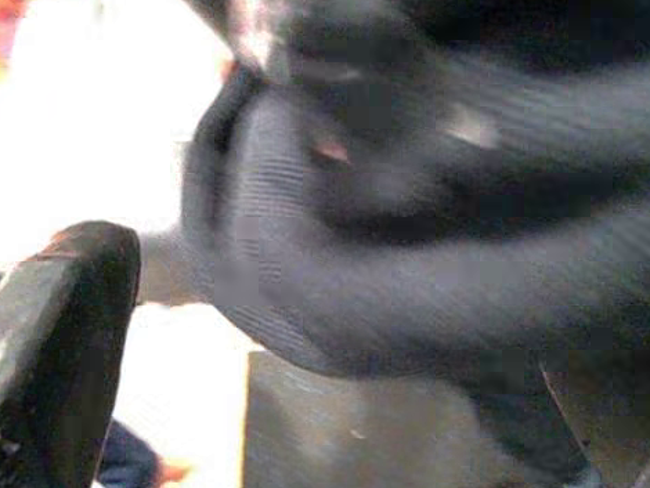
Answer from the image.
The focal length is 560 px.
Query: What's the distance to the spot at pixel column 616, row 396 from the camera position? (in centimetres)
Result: 7.5 centimetres
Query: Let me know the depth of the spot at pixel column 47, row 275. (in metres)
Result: 0.068 metres
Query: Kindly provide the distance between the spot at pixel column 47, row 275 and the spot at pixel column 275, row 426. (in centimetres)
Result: 93.1 centimetres
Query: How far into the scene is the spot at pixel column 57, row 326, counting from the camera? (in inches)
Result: 2.6 inches
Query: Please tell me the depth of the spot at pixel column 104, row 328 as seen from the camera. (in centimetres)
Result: 7.8 centimetres
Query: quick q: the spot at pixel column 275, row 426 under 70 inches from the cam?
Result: yes
